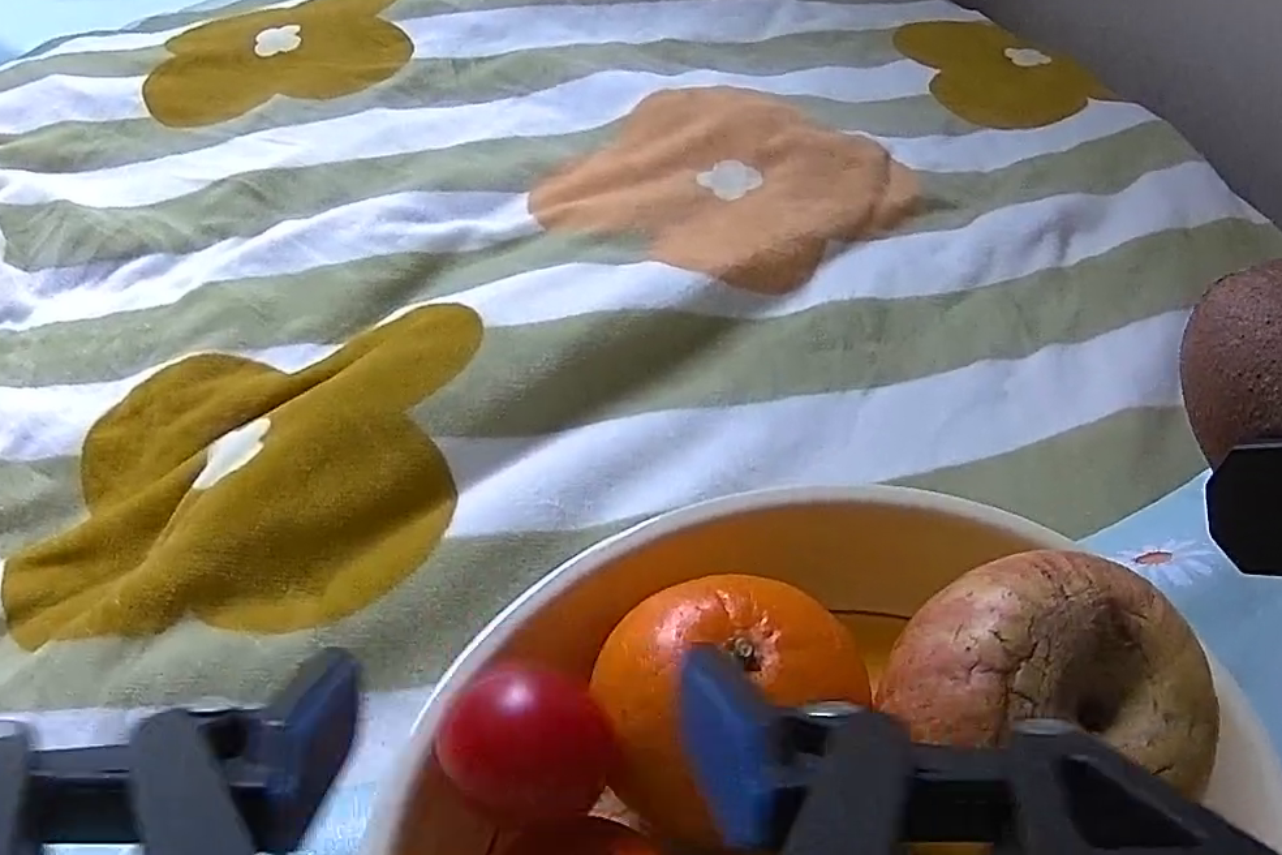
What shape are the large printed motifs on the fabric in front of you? They are shaped like simple flowers with rounded petals.
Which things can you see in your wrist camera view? I can see a bowl holding an orange, a wrinkled apple-like fruit and a small red round item, along with a striped floral cloth, part of a brown rounded object at the right edge, and my gripper's fingers.
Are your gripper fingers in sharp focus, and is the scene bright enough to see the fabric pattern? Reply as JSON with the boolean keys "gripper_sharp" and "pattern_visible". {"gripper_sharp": false, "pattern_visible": true}
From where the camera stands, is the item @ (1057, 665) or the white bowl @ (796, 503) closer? The item @ (1057, 665).
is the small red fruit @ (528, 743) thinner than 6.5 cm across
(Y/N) Y.
